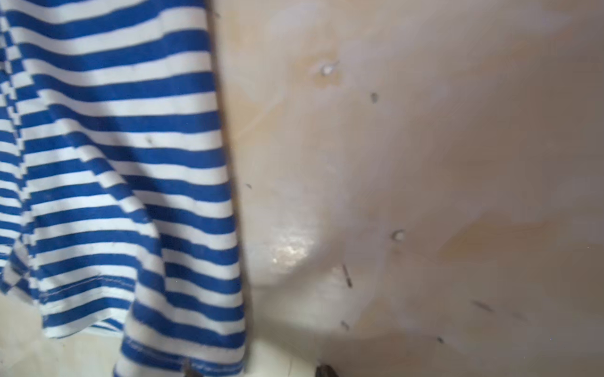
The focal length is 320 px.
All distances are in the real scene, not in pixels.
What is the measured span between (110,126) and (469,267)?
106 millimetres

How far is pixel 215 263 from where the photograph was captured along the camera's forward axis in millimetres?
95

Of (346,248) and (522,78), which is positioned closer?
(522,78)

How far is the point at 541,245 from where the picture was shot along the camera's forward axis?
0.218 feet

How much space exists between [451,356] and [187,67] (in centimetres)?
9.3

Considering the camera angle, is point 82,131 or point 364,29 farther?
point 82,131

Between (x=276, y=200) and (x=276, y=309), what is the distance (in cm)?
3.3

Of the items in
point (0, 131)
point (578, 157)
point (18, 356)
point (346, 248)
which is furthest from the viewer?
point (18, 356)

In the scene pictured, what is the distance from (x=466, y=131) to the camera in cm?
6.7

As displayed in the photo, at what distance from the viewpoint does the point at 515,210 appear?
0.219 feet

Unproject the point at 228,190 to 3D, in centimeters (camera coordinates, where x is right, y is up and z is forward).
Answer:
(-2.2, -0.1, 9.0)

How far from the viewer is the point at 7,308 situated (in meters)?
0.197

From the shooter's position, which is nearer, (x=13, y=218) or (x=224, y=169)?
(x=224, y=169)

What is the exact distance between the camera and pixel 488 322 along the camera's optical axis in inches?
2.89

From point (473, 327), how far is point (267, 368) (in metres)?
0.064

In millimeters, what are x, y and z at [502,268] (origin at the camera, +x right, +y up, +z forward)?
(40, -15, 70)

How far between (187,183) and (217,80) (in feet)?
0.095

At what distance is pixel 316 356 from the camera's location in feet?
0.310

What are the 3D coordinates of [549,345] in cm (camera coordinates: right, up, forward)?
(4.9, -3.0, 7.0)

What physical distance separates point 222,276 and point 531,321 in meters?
0.075

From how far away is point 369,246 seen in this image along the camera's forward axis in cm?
8.0

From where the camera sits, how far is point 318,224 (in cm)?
8.4

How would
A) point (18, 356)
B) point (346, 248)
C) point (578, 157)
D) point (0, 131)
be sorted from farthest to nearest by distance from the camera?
point (18, 356)
point (0, 131)
point (346, 248)
point (578, 157)
